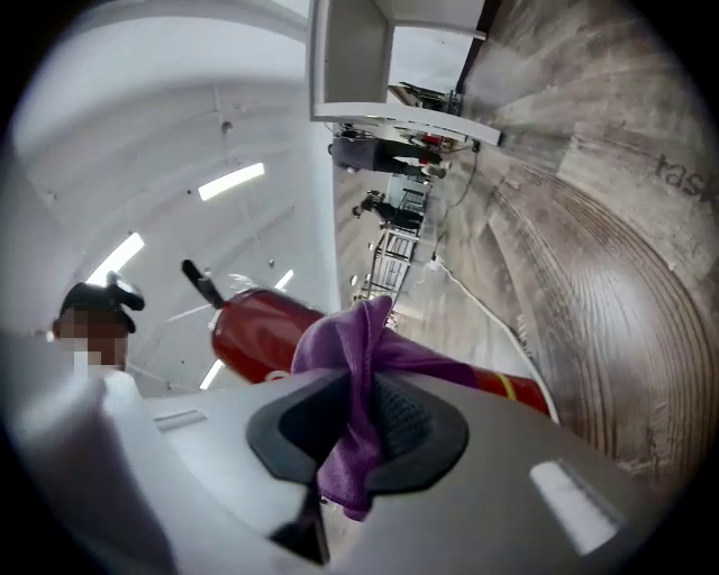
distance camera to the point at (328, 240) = 4.66 m.
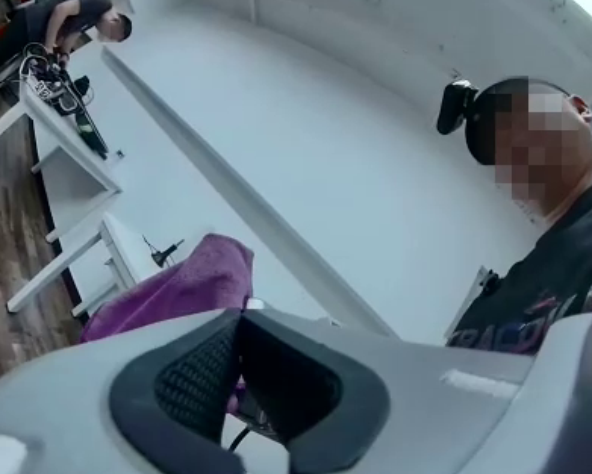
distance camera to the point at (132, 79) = 1.70 m.
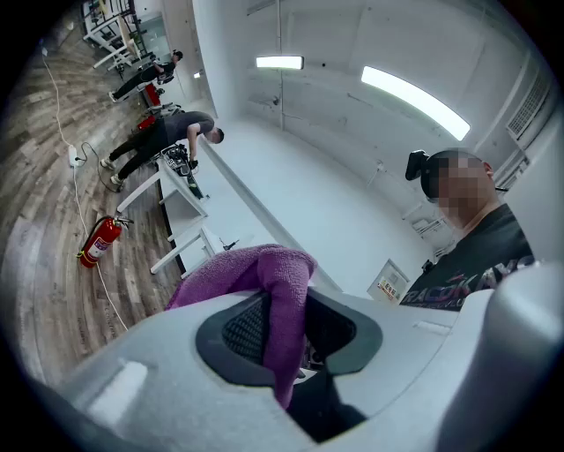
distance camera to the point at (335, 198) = 1.80 m.
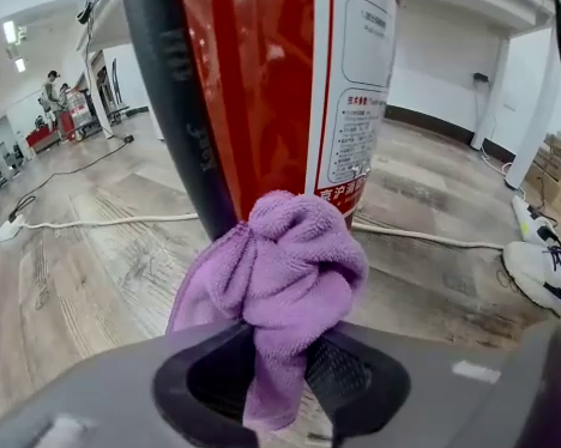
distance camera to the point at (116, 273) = 0.18 m.
